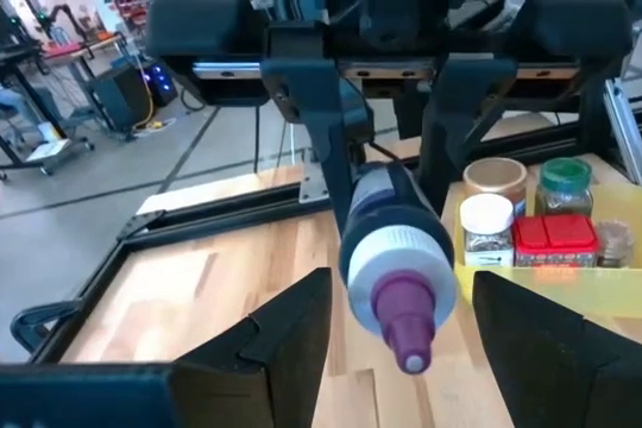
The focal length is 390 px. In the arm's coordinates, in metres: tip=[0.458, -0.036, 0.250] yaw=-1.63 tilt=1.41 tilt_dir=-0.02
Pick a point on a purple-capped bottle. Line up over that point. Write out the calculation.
Purple-capped bottle: at (395, 256)
Going straight down, the gripper lands at: (404, 284)
Error right in the image ≈ 0.000 m
Error up in the image ≈ -0.009 m (measured parallel to the ground, though from here the point appears above the landing spot)
Image right, in the arm's axes = (cos(yaw), sin(yaw)) = (cos(-1.63), sin(-1.63)) = (-0.059, -0.998)
Image up, in the arm's axes = (-sin(yaw), cos(yaw)) = (0.998, -0.059)
Move = error right × image right + error up × image up = 0.000 × (-0.059, -0.998) + (-0.009) × (0.998, -0.059) = (-0.009, 0.001) m
Goal = tip + move = (0.458, -0.036) + (-0.009, 0.001) = (0.449, -0.035) m
Distance to move = √((-0.009)² + 0.001²) = 0.009 m
Already lined up (within 0.02 m)? 0.009 < 0.02, so yes
